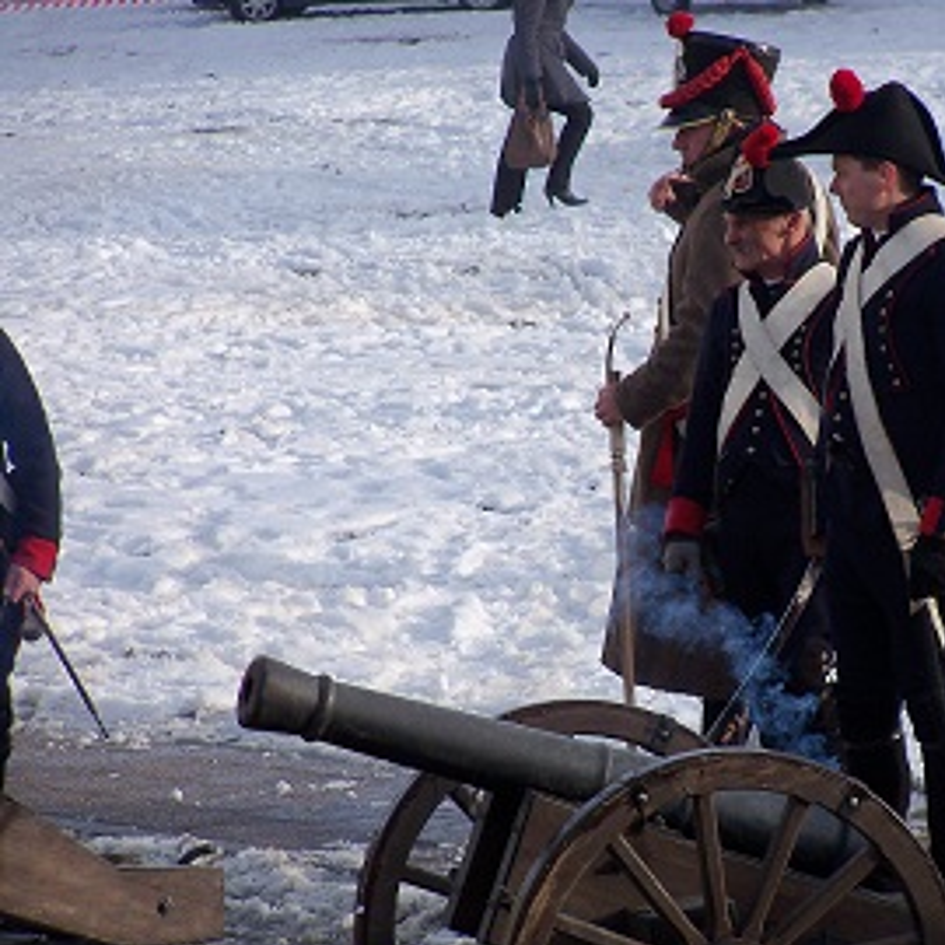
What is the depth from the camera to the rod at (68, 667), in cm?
1850.0
